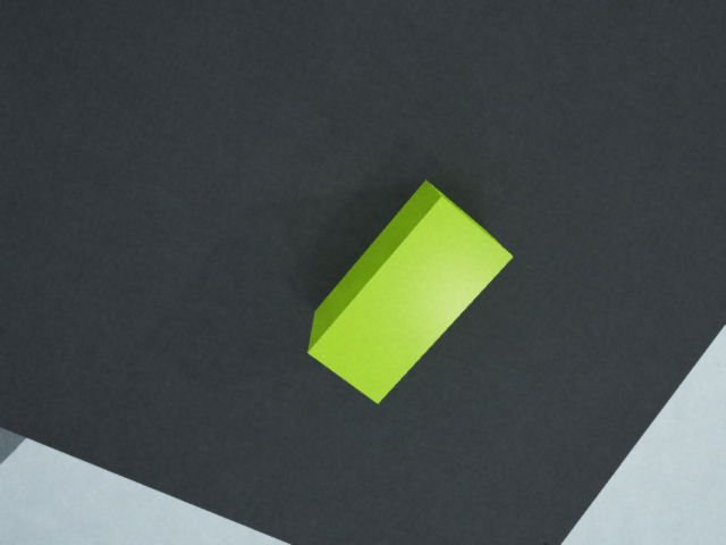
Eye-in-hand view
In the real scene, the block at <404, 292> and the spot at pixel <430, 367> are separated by 11 cm, point to point.
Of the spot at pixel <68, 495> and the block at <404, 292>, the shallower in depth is the block at <404, 292>.
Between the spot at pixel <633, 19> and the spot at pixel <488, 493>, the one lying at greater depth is the spot at pixel <488, 493>.
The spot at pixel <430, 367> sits 42 cm from the camera.
